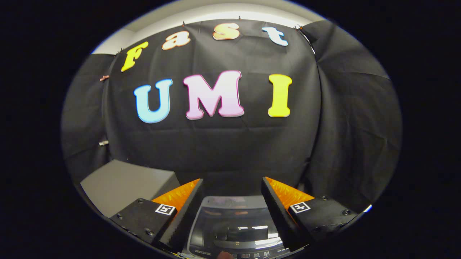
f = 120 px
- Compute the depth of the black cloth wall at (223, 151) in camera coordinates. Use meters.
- 0.740 meters.
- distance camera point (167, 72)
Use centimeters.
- 58.1 centimeters.
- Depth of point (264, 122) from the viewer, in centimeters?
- 69.2 centimeters.
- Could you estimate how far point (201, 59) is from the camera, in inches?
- 22.4 inches.
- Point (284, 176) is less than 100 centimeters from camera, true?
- Yes.
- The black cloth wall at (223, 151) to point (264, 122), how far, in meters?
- 0.324 meters.
